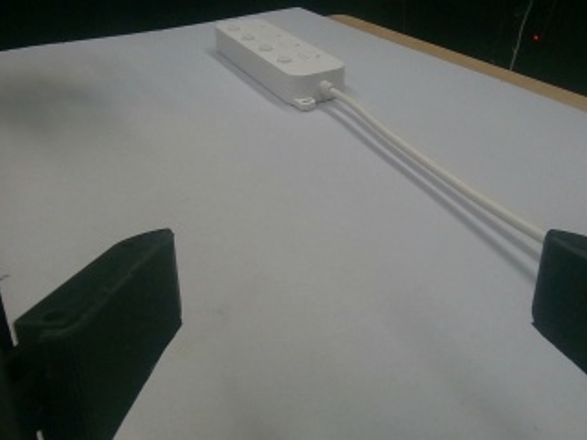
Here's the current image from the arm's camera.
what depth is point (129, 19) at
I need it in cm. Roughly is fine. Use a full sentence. The depth of point (129, 19) is 61 centimeters.
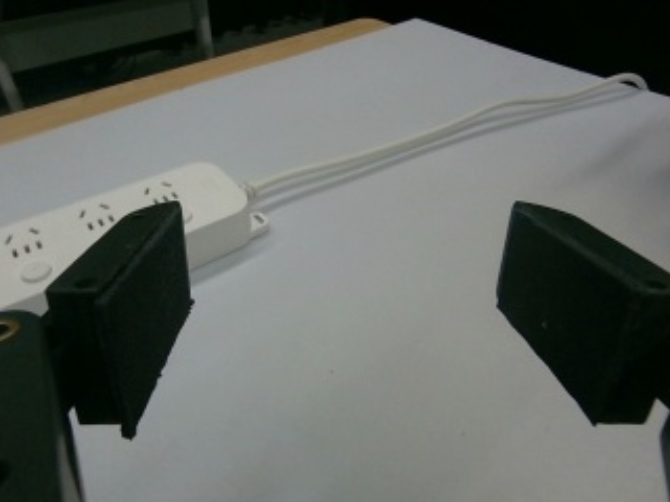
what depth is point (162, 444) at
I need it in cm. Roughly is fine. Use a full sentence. The depth of point (162, 444) is 21 centimeters.
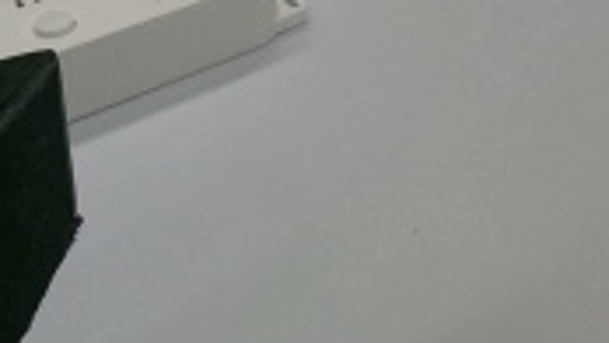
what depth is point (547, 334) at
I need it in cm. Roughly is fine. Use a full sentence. The depth of point (547, 334) is 21 centimeters.
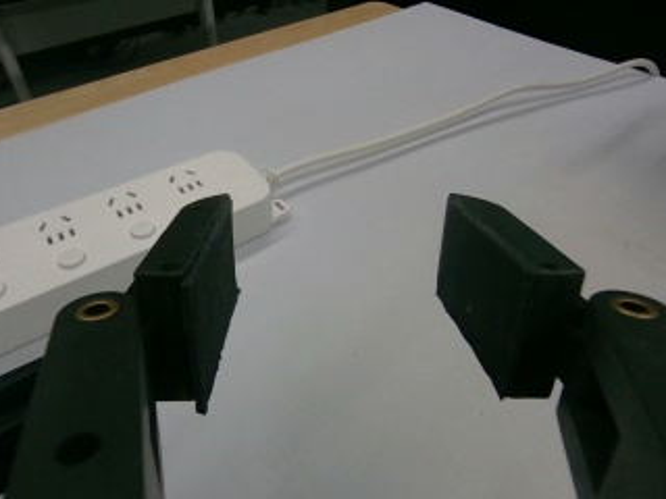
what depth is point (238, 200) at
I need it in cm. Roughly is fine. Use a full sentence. The depth of point (238, 200) is 29 centimeters.
